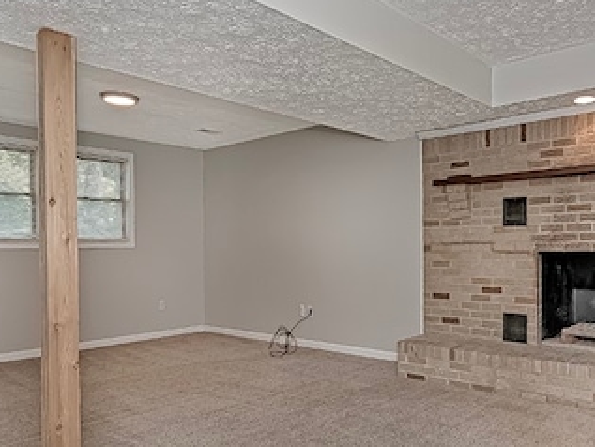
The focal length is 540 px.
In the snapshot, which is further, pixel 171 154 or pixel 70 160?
pixel 171 154

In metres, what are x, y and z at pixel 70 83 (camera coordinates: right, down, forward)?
(-1.09, -0.68, 2.88)

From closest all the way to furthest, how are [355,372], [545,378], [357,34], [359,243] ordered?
[357,34]
[545,378]
[355,372]
[359,243]

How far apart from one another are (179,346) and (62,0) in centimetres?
447

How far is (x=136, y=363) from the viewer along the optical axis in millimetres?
5487

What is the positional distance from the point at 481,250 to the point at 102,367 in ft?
12.2

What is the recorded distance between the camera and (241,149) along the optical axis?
22.9 ft

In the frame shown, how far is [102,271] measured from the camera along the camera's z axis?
6.58 meters

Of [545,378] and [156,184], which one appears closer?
[545,378]

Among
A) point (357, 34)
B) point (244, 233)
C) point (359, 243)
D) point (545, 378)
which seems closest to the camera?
point (357, 34)

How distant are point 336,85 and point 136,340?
450cm

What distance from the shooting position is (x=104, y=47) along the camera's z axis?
3097 mm

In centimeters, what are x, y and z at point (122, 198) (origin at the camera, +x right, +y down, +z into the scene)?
(-203, -29, 684)

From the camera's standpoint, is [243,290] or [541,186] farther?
[243,290]

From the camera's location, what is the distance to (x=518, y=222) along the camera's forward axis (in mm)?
4296

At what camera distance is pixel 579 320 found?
424cm

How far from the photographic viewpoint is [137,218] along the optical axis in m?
6.92

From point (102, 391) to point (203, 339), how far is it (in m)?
2.35

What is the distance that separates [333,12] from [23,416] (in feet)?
10.9

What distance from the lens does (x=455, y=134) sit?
4763 mm

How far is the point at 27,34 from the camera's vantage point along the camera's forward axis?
2.96 m

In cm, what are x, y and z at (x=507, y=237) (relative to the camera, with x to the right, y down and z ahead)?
(180, 12, 435)

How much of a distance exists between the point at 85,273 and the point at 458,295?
419cm
